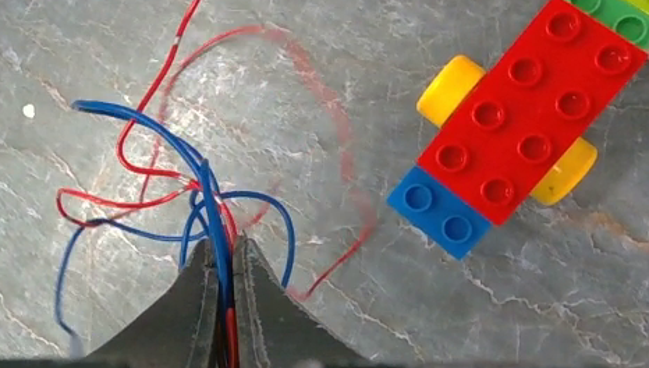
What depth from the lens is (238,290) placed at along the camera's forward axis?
4.19 inches

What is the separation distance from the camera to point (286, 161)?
0.27 meters

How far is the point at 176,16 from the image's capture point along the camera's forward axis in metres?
0.28

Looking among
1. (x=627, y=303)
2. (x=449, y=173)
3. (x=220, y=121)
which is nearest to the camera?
(x=449, y=173)

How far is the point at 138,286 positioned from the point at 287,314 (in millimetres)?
200

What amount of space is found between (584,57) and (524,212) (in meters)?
0.08

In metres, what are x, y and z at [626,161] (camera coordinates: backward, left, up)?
(-0.248, -0.113, 0.009)

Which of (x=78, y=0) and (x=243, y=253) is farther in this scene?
(x=78, y=0)

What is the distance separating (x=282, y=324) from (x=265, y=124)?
0.18 metres

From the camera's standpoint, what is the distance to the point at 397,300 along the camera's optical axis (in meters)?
0.26

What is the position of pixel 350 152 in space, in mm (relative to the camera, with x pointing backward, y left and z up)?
(-263, -10, 13)

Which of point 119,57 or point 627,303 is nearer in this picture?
point 627,303

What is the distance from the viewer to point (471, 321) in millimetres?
255

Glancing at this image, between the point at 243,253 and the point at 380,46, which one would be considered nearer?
the point at 243,253

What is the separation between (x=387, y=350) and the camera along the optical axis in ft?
0.85

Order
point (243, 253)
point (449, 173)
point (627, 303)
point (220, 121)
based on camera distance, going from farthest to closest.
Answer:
point (220, 121), point (627, 303), point (449, 173), point (243, 253)

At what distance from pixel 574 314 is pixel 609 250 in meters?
0.03

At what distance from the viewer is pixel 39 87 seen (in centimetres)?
28.5

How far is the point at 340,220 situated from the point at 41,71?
16.6 cm

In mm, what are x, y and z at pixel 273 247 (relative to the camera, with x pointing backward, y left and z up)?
(-267, 23, -28)

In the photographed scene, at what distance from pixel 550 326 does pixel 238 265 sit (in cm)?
17.1

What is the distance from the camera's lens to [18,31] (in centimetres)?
28.7

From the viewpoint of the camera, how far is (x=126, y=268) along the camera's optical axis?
0.908 ft
